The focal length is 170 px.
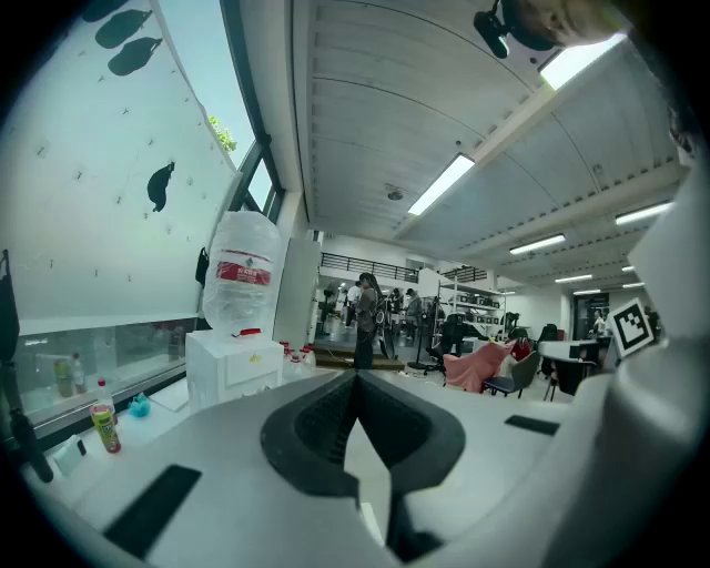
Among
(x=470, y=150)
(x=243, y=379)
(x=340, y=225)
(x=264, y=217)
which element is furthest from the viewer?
(x=340, y=225)

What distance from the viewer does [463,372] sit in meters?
1.650

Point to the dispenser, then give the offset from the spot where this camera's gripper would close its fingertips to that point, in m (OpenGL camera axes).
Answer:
(227, 373), offset (-0.404, -0.230, -0.309)

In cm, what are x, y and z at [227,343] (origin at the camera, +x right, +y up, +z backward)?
(-44.2, -21.1, -49.3)

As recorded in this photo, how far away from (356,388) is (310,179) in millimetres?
2709

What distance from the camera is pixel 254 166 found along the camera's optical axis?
127.7cm

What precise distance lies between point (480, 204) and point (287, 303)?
130.34 inches

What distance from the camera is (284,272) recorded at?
2137 millimetres

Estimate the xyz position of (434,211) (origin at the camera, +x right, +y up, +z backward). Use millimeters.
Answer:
(1442, 1295, -2688)

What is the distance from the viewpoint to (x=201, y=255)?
968 mm

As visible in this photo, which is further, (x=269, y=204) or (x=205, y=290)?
(x=269, y=204)

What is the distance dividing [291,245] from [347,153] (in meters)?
1.439

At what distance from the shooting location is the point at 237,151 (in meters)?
1.082

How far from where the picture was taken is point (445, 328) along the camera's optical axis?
2612 millimetres

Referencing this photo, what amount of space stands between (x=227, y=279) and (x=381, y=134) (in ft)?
6.800

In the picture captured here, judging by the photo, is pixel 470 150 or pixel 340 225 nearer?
pixel 470 150

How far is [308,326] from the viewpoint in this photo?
227.0cm

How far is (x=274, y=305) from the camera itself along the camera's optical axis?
6.751ft
